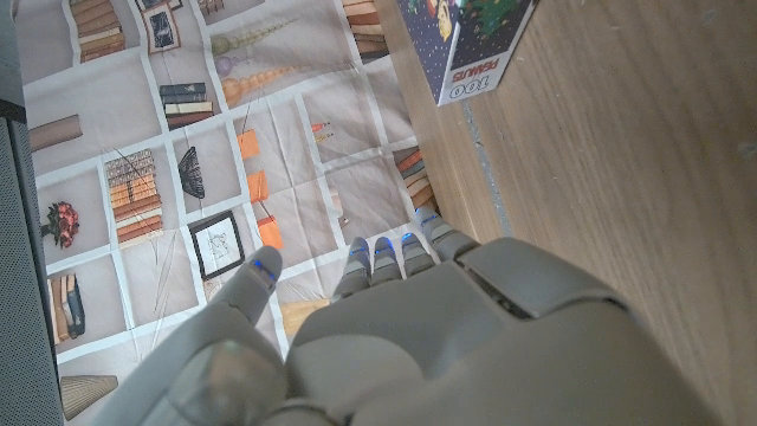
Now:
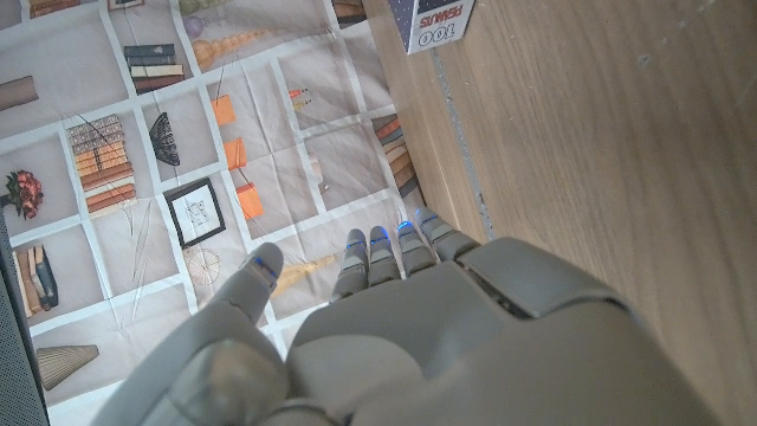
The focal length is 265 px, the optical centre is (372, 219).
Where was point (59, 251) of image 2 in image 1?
[89, 280]
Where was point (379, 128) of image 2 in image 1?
[400, 160]
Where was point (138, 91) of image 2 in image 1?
[171, 127]
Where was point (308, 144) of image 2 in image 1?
[329, 177]
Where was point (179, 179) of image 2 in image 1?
[203, 211]
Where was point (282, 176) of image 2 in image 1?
[302, 209]
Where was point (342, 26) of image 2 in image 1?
[364, 61]
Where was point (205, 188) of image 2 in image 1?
[227, 221]
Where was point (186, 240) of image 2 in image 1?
[207, 272]
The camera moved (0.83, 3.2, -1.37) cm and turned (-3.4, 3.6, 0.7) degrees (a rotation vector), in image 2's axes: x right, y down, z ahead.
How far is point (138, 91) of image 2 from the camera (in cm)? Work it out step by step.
Match in image 1: (171, 127)
Lens distortion: small, but non-square pixels can throw off triangulation
Estimated depth ≈ 55.1 cm
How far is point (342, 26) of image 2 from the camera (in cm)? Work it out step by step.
Match in image 1: (364, 61)
Lens distortion: small, but non-square pixels can throw off triangulation
Estimated depth ≈ 57.2 cm
